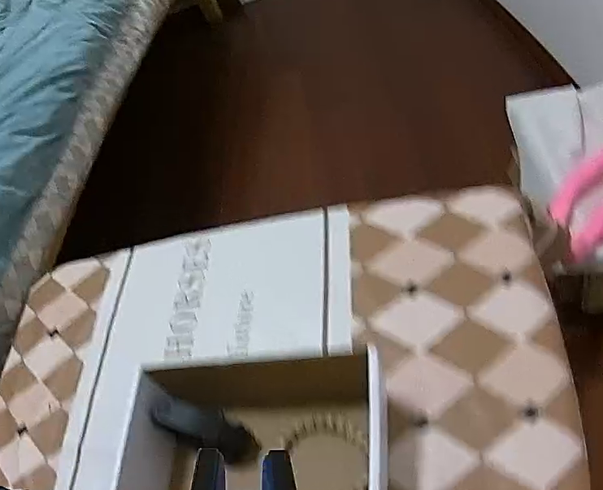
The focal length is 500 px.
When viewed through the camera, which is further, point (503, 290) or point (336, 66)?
point (336, 66)

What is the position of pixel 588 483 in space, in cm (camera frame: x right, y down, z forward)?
(20.7, 15.2, 27.9)

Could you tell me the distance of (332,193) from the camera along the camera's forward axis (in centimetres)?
119.6

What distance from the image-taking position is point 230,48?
192.7 centimetres

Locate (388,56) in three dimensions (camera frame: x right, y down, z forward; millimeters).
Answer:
(297, -630, 1567)

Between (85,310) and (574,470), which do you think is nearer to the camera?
(574,470)

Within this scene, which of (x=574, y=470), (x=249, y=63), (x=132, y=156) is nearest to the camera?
(x=574, y=470)

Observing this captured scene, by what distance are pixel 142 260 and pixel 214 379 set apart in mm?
228

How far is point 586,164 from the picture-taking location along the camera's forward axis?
75.6 centimetres

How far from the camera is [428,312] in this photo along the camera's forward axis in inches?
15.75

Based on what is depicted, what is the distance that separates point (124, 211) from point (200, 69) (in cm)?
78.8

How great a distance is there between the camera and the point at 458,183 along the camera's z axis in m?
1.117

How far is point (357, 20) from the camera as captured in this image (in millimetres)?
1811

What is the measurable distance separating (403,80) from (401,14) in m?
0.509

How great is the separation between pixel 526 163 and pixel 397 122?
0.511 meters

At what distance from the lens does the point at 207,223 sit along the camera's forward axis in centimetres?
124.9

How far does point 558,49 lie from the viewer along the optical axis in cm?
117.0

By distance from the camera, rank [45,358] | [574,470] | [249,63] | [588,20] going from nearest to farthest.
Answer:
1. [574,470]
2. [45,358]
3. [588,20]
4. [249,63]

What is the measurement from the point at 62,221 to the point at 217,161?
0.710m

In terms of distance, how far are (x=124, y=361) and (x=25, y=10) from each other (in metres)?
1.529

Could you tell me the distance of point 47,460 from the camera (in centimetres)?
39.5

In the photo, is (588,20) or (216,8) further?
(216,8)

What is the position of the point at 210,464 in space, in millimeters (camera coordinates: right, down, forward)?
(-21, 52, 109)
